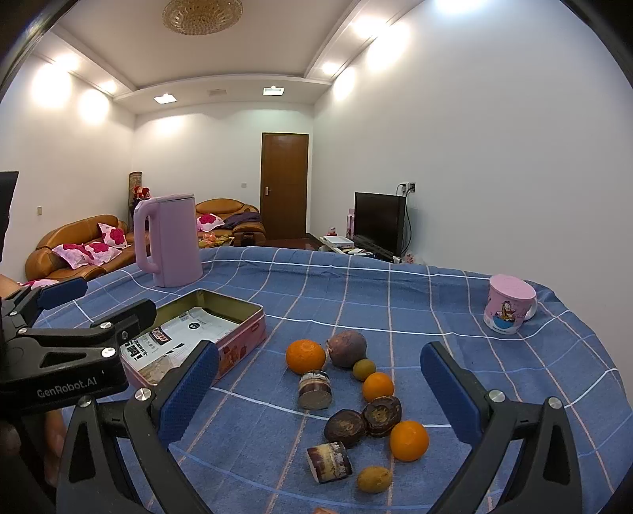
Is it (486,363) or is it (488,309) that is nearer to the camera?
(486,363)

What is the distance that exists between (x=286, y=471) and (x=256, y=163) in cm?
458.4

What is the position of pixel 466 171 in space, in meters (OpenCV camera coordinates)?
(0.851, -0.579, 1.128)

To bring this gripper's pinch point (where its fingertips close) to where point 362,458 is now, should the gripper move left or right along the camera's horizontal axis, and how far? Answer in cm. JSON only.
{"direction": "right", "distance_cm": 3.7}

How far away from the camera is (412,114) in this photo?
148.2cm

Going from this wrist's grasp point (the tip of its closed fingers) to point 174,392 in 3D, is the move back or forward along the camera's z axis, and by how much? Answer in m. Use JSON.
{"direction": "back", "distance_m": 0.065}

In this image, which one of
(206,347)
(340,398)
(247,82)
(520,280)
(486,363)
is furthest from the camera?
(247,82)

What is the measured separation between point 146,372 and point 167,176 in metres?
4.611

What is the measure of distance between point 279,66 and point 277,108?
1.271 meters

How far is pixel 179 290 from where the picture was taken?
48.5cm

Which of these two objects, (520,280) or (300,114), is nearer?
(520,280)

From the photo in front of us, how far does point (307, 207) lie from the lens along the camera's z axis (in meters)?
4.590

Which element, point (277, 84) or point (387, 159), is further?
point (277, 84)

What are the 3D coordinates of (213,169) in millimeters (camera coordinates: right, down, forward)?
(-1911, -1850, 3824)

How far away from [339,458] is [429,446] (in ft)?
0.309

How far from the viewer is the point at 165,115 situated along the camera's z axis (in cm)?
318.8

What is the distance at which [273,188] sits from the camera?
4.285 meters

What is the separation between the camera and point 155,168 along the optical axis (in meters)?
3.452

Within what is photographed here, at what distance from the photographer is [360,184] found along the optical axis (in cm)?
250.9

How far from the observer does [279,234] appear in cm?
457.3

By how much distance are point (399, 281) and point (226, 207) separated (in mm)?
3891

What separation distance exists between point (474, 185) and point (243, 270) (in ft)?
4.168

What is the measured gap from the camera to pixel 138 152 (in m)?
3.227

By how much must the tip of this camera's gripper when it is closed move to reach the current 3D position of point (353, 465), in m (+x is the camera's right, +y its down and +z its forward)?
(0.028, 0.129, 0.028)

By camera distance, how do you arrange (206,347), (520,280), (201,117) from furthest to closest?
(201,117)
(520,280)
(206,347)

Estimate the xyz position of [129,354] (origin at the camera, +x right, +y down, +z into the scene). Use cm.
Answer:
(-26.6, 11.6, 25.0)

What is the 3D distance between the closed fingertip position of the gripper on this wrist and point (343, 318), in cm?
28.5
